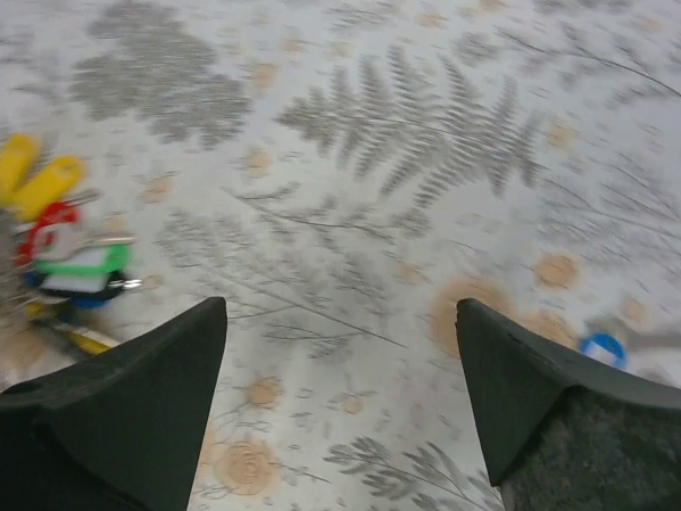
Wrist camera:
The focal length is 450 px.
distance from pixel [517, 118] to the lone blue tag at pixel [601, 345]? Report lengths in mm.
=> roughly 136mm
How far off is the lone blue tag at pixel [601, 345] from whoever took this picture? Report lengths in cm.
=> roughly 23.1cm
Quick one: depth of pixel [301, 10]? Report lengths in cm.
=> roughly 28.5cm
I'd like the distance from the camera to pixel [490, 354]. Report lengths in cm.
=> roughly 11.6cm
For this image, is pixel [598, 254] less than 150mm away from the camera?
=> no
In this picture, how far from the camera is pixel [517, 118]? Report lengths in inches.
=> roughly 10.3in
